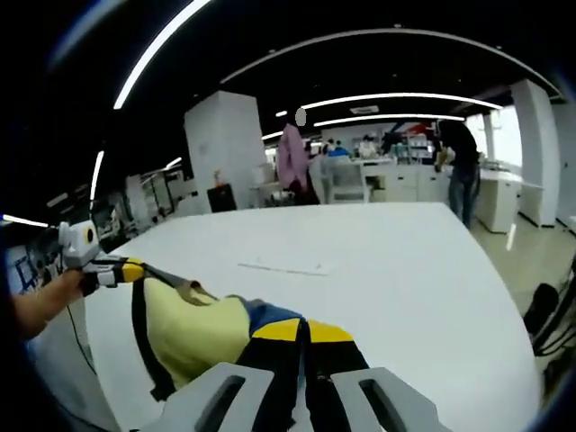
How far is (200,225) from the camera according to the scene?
1145 millimetres

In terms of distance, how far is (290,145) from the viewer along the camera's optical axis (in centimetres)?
164.4

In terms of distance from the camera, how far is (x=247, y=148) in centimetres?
292.0

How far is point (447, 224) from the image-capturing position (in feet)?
1.794

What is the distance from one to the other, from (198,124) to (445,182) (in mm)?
3679

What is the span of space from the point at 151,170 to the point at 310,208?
17.839 feet

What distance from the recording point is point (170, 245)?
34.28 inches

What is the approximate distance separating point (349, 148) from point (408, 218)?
221.55 inches

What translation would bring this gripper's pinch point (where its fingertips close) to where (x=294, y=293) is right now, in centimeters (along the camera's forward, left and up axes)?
(27.4, 2.0, -7.9)

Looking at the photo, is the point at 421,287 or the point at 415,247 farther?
the point at 415,247

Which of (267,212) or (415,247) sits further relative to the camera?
(267,212)

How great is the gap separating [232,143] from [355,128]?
14.074 ft

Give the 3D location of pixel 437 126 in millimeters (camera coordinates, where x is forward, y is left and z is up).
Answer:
(1480, -1563, 1192)

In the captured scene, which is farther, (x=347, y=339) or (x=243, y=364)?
(x=347, y=339)

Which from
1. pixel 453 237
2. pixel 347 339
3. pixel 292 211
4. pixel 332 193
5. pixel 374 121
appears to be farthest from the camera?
pixel 374 121

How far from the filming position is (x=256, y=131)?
3090 millimetres

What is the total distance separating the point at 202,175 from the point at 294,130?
199.0cm

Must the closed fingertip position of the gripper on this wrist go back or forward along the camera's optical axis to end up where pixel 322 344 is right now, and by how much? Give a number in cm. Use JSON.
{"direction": "back", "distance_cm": 4.6}

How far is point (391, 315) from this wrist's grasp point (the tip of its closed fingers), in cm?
23.8

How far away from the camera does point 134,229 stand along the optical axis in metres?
3.680

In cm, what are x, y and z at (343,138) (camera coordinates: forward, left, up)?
(548.3, -142.1, 301.3)

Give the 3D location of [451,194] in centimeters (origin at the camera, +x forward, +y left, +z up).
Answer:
(156.2, -165.3, 40.6)

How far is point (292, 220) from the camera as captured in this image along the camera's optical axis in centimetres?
87.8

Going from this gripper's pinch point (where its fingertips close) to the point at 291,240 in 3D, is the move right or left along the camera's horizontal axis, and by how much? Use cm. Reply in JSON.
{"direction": "left", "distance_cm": 3.8}

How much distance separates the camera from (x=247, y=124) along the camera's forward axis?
2856 mm

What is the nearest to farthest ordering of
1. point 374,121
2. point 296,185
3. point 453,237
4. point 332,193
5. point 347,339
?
point 347,339, point 453,237, point 296,185, point 332,193, point 374,121

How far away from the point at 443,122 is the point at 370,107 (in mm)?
4224
